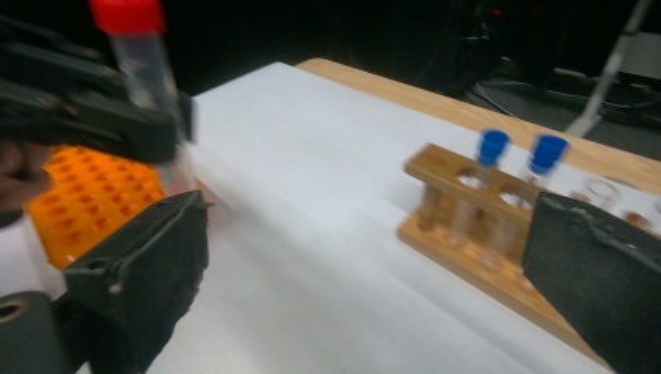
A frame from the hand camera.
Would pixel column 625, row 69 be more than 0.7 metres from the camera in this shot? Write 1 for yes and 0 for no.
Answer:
1
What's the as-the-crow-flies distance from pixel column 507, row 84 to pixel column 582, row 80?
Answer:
0.40 metres
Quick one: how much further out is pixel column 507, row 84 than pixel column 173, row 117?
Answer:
1.68 metres
